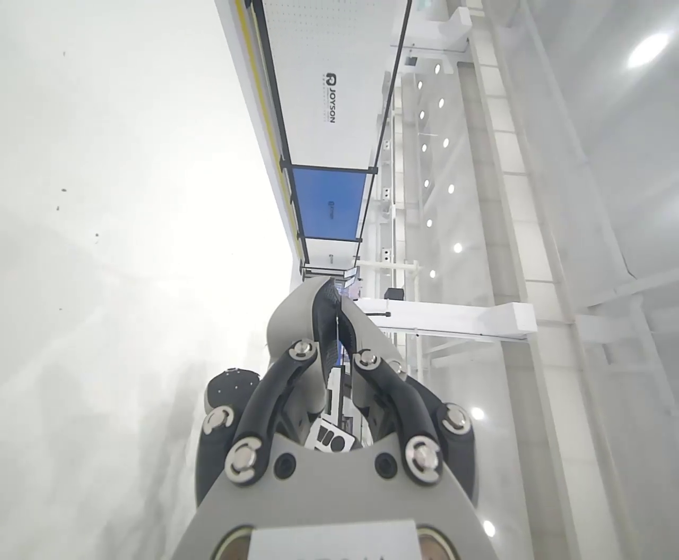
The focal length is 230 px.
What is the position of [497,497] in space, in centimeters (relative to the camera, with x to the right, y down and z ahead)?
(236.6, 301.9, 342.2)

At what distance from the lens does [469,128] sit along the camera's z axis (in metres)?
4.692

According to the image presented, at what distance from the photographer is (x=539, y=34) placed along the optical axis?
3765mm

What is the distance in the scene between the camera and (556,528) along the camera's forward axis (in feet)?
9.654

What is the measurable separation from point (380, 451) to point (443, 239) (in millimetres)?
5380

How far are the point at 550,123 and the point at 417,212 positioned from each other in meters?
2.388

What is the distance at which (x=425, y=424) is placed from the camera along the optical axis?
0.066 metres

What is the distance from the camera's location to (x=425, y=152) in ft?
18.210

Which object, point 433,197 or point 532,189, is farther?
point 433,197

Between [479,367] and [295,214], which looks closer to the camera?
[295,214]

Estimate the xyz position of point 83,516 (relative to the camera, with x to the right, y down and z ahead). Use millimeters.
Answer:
(-171, 153, 160)

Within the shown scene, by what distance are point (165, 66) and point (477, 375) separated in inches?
188.94

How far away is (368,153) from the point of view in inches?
77.52

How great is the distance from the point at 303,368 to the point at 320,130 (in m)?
2.174

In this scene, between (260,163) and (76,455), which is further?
(260,163)

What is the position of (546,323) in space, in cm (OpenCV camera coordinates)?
(301.4, 47.0, 335.6)

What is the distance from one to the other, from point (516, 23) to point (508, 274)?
14.923 feet

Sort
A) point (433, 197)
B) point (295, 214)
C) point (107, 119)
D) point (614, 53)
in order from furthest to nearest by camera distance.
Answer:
point (433, 197), point (614, 53), point (295, 214), point (107, 119)

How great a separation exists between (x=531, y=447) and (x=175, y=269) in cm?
479.9

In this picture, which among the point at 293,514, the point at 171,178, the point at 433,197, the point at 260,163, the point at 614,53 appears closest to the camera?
the point at 293,514

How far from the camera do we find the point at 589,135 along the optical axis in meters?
3.184

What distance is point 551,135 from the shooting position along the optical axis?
12.077 ft

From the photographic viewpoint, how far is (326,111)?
173.7 centimetres
